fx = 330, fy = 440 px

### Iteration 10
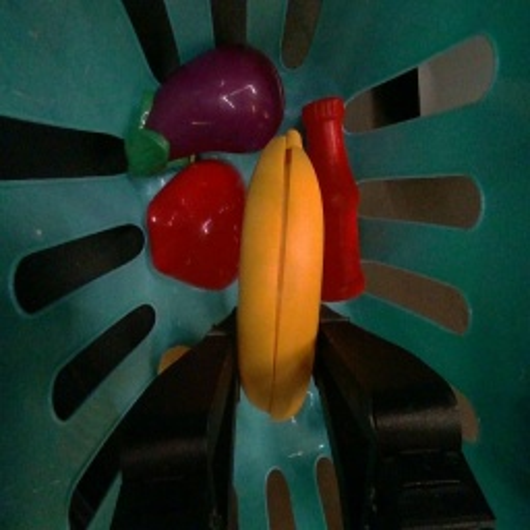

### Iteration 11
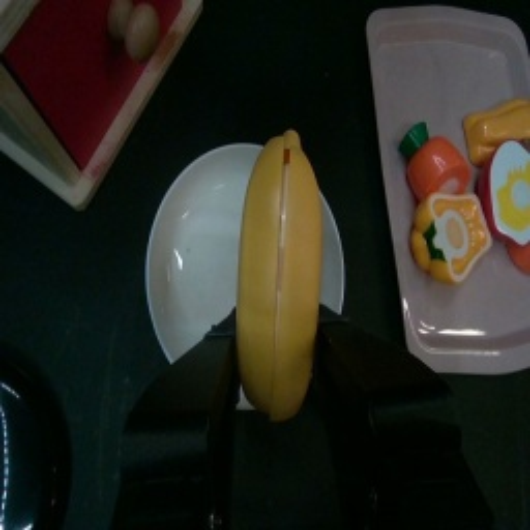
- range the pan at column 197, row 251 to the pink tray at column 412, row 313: 15.3 centimeters
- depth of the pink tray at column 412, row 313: 22.9 centimeters
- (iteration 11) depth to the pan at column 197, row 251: 20.7 centimeters
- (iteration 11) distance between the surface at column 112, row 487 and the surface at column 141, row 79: 19.6 centimeters
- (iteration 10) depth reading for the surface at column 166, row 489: 6.9 centimeters
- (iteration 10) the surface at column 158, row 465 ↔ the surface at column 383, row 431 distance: 4.9 centimeters
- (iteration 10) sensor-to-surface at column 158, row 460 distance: 6.9 centimeters
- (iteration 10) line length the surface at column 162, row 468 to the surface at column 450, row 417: 6.4 centimeters
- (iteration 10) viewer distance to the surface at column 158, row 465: 6.9 centimeters
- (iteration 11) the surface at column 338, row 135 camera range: 25.1 centimeters
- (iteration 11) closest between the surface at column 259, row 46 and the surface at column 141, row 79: The surface at column 141, row 79
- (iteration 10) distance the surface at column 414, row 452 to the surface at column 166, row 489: 5.5 centimeters
